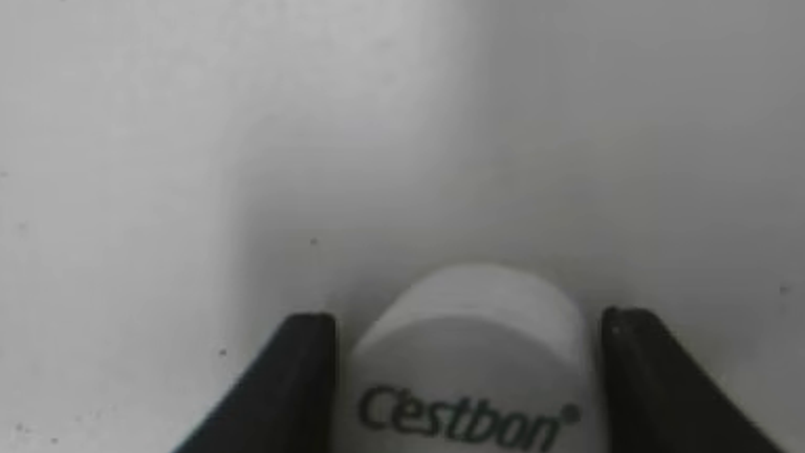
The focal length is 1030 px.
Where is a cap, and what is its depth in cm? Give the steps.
Location: (468, 418)
Edges: (334, 424), (606, 424)
Size in the image = 606 - 334 = 272 px
Physical size ≈ 2.9 cm
Distance from the camera = focal length · physical size / size in the image = 1030 · 2.9 / 272 = 11.0 cm
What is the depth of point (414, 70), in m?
0.116
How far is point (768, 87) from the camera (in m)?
0.114
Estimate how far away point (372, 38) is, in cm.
11.5
